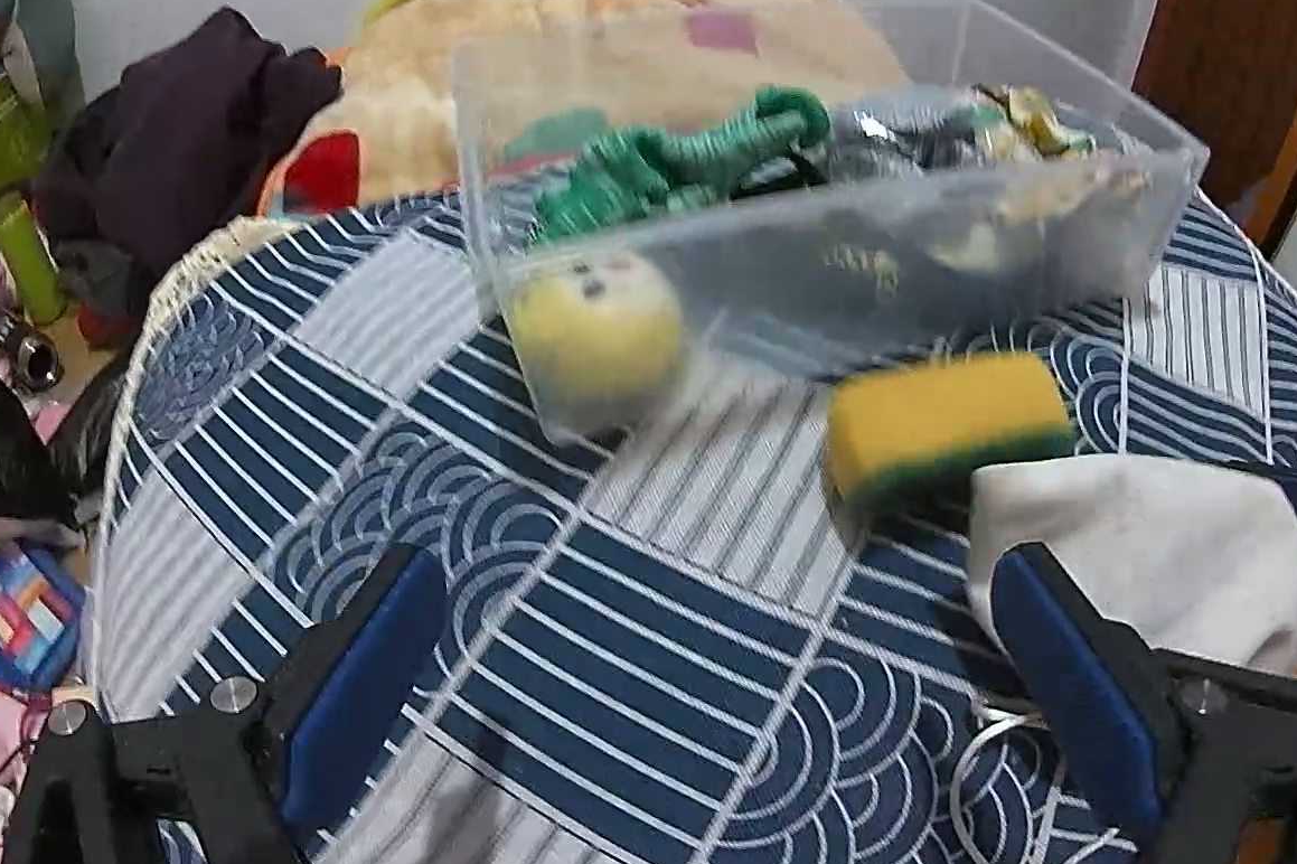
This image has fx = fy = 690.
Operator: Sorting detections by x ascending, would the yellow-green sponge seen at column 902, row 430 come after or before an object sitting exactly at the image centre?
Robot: after
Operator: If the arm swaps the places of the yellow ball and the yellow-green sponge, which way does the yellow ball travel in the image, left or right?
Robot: right
